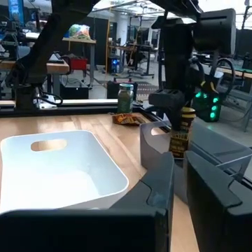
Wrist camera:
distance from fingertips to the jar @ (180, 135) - 39 cm
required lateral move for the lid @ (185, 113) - right
